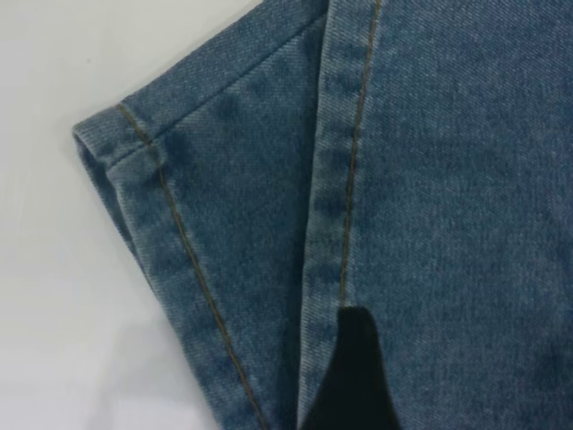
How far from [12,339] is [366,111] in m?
0.15

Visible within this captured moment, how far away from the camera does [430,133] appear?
20.1 cm

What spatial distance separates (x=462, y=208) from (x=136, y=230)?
0.12 meters

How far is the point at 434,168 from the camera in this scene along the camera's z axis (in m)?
0.20

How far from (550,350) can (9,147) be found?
205 mm

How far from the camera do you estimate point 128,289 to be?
197 mm

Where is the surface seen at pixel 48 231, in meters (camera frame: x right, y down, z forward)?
(-0.087, 0.003, 0.197)

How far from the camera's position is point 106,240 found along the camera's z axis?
0.20 metres

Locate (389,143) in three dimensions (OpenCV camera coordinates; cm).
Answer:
(3.5, -2.8, 19.9)

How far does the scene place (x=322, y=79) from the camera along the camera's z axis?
19.9cm

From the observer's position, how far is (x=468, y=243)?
0.652 ft

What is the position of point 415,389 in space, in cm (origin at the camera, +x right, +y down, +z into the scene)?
(4.3, 5.9, 19.5)

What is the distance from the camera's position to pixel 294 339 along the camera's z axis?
0.20 metres

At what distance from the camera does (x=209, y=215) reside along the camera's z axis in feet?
0.64

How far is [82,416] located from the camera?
0.19m

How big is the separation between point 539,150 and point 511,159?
0.035 feet

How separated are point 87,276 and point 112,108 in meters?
0.06

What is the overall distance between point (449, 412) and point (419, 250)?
58 millimetres
